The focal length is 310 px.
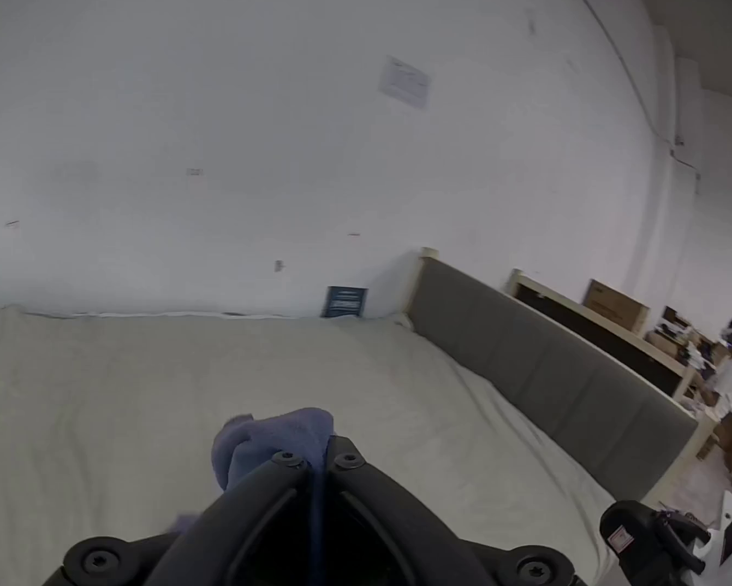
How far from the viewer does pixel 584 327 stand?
1450mm

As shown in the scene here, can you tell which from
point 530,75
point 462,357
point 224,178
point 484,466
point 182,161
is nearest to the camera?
point 484,466

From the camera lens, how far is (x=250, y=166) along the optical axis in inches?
35.77

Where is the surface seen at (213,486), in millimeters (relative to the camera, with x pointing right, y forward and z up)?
(-242, 404, -320)

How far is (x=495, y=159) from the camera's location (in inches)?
55.67

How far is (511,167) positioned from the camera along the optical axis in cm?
149.0

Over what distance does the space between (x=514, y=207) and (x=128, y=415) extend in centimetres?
189.2

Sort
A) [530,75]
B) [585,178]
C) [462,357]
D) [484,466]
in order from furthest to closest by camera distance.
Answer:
[585,178], [530,75], [462,357], [484,466]

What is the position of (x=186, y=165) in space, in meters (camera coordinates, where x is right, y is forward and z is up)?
(-0.542, 0.803, 0.403)

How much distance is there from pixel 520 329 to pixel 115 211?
51.34 inches

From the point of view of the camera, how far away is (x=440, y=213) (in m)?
1.365

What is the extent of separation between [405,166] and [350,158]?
25.0 centimetres

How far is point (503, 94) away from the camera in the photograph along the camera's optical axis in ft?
4.225

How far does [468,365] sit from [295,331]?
0.608m

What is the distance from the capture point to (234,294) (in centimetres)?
104.3

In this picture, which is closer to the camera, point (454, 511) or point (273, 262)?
point (454, 511)

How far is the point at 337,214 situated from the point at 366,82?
0.512 m

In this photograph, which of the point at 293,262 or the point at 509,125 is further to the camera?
the point at 509,125

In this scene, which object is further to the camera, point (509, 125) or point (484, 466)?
point (509, 125)

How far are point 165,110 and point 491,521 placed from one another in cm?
134.0

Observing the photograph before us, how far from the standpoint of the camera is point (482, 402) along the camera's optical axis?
0.843 metres

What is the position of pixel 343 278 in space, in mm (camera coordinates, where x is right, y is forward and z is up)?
(-91, 1245, 59)

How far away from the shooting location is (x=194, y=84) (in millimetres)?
712
